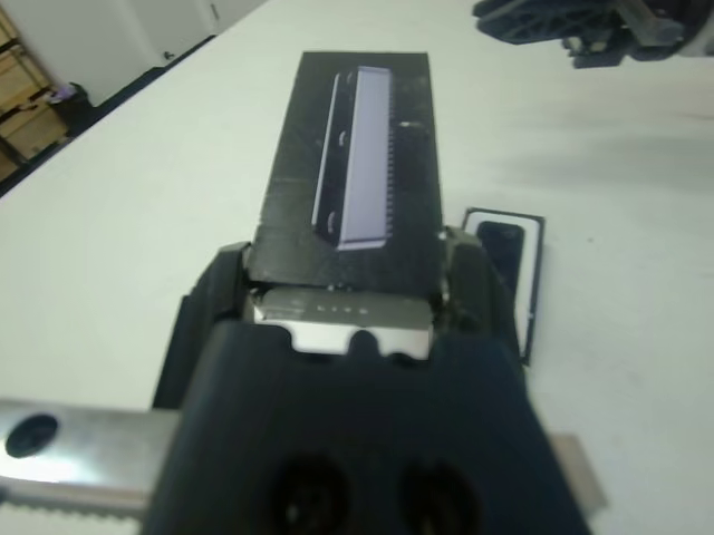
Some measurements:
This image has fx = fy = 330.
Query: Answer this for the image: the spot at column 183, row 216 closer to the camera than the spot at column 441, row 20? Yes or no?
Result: yes
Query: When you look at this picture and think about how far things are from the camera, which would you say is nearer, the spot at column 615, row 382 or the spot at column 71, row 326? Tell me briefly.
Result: The spot at column 615, row 382, by the look of it.
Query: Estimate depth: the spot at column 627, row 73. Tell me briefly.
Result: 32.2 cm from the camera.
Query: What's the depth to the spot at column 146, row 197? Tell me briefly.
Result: Somewhere near 34.6 cm.
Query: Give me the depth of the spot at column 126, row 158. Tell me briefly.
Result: Around 40.6 cm.
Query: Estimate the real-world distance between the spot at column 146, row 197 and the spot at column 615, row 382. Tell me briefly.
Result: 40.9 cm or so.
